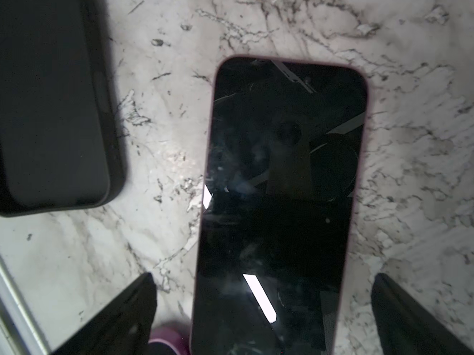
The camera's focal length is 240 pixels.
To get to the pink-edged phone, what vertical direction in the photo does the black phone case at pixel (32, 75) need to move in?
down

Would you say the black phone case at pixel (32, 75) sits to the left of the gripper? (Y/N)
Y.

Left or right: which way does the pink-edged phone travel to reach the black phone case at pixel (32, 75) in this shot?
left

